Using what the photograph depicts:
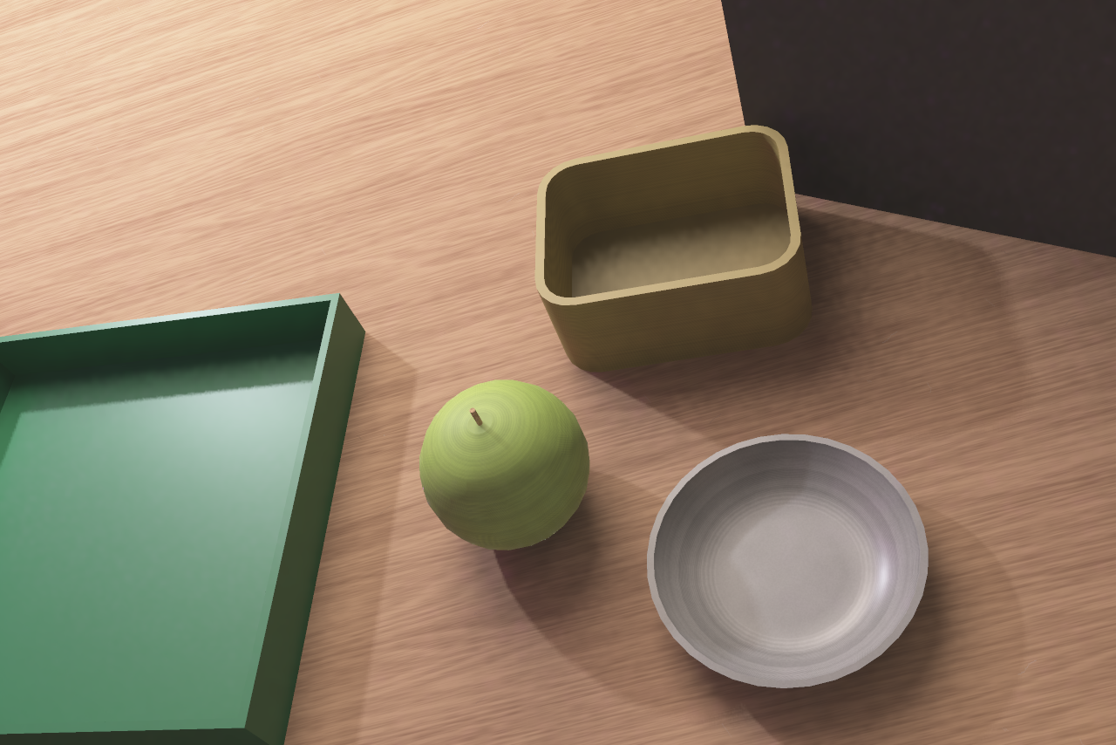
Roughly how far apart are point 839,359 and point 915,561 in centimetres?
11.8

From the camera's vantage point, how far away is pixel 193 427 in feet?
2.069

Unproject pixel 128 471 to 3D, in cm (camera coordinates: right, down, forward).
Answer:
(-23.2, 5.3, 62.5)

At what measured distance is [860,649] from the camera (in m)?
0.452

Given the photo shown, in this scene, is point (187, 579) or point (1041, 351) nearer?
point (1041, 351)

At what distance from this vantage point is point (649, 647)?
49.1cm

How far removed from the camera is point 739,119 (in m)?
0.656

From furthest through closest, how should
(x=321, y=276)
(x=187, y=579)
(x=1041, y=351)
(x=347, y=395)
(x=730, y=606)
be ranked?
(x=321, y=276) > (x=347, y=395) > (x=187, y=579) > (x=1041, y=351) > (x=730, y=606)

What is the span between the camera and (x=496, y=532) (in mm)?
495

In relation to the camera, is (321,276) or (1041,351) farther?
(321,276)

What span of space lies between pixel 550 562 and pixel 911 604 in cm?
16.1

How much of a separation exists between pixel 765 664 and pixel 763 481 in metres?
0.085

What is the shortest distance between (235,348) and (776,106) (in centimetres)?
32.4

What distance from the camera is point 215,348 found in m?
0.656

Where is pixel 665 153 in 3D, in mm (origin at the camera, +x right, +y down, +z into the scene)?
(54, -110, 583)

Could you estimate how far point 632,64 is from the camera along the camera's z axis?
0.708 metres

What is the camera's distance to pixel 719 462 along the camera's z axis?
20.13 inches
